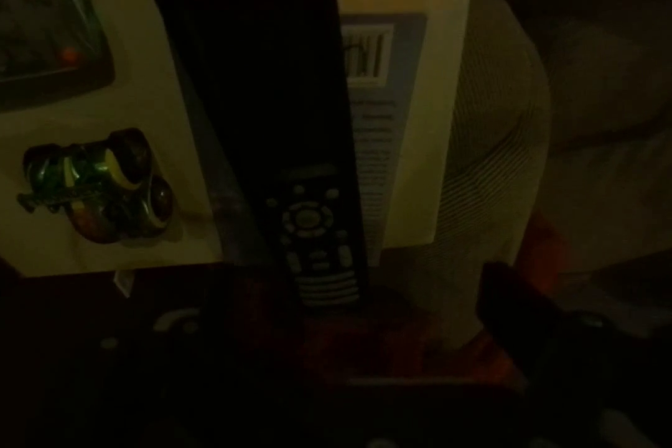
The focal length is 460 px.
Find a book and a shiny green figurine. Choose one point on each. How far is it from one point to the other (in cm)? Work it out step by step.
Book: at (389, 131), depth: about 22.0 cm
Shiny green figurine: at (99, 187), depth: about 23.7 cm
Difference in the image plane: about 14.8 cm
Depth difference = 23.7 - 22.0 = 1.7 cm
Straight-line distance = sqrt(difference in the image plane^2 + depth difference^2) = sqrt(14.8^2 + 1.7^2) = 14.9 cm
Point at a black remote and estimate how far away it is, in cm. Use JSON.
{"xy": [305, 187], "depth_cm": 21.3}
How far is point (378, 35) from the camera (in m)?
0.185
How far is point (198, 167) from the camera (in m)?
0.286
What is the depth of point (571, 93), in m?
0.607
